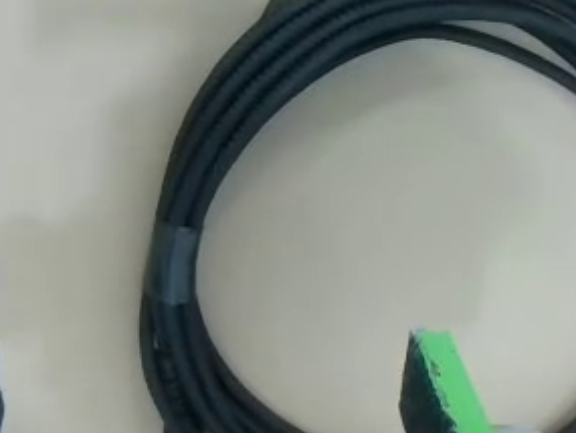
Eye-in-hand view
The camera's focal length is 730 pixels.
Pixel (144, 247) — depth? Tell me briefly.
Looks like 195 millimeters.
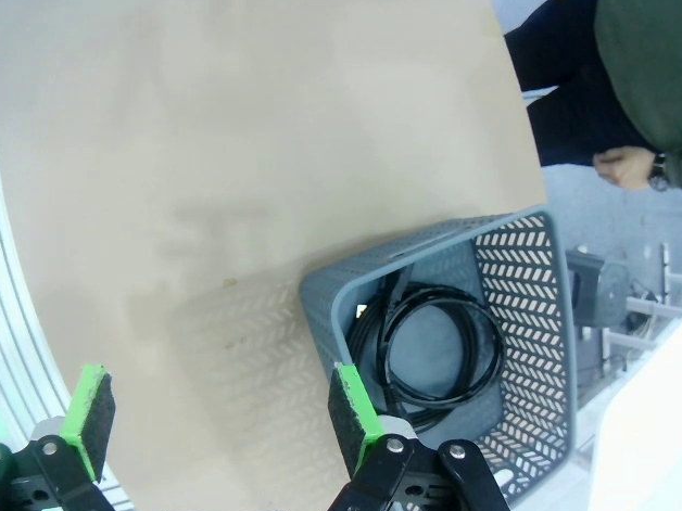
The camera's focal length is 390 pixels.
Pixel (240, 268) — depth? Tell me briefly.
Looks like 349 millimeters.
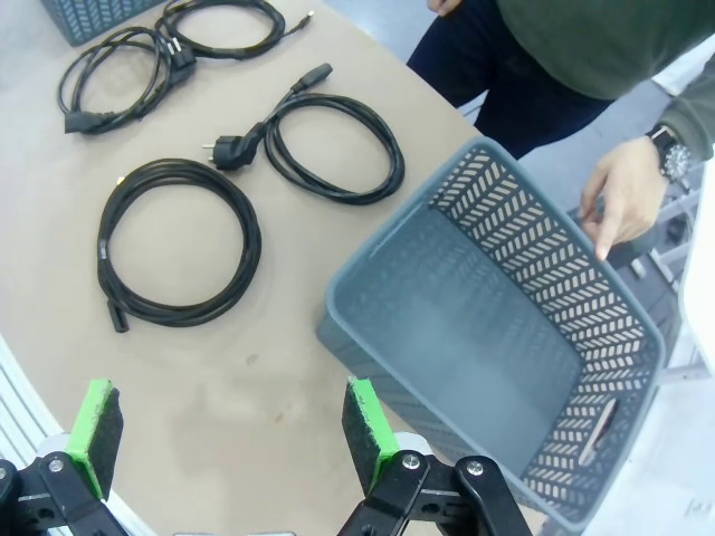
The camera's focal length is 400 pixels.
The dark wristwatch at (673, 159) — depth? Tell me briefly.
Looks like 319 millimeters.
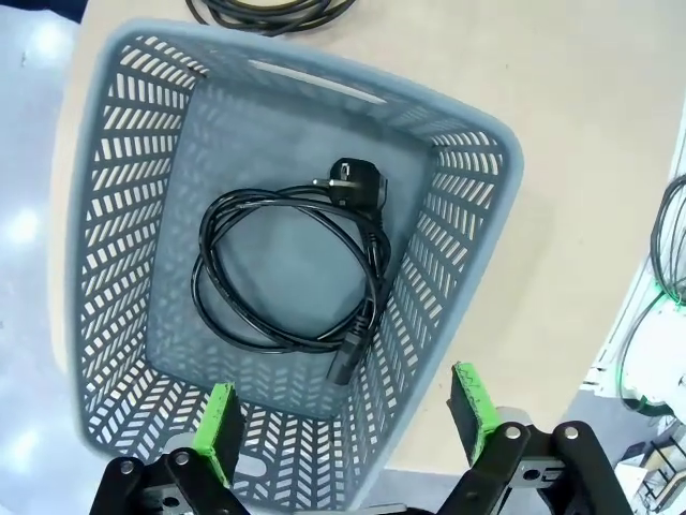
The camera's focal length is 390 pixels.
Pixel (615, 339) — depth? Tell me briefly.
Looks like 533 millimeters.
